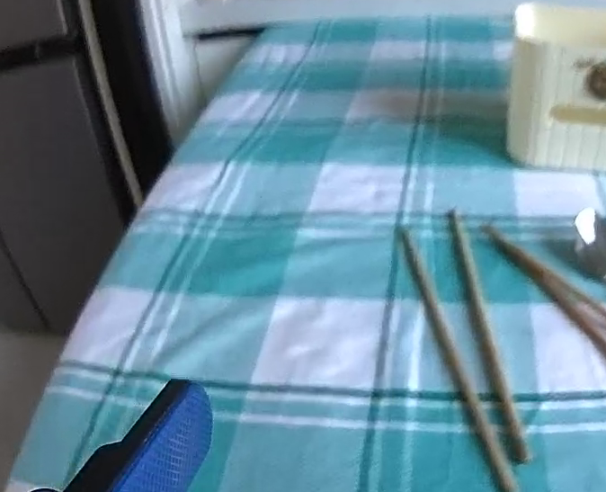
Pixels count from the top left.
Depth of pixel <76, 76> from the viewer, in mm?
939
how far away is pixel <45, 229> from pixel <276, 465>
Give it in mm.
1090
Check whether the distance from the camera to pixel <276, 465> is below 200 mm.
no
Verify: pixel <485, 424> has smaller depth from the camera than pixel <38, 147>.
yes
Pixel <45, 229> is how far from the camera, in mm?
1199
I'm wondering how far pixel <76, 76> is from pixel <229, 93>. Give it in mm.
425
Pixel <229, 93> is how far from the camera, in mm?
697
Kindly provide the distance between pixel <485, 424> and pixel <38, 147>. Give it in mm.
1057
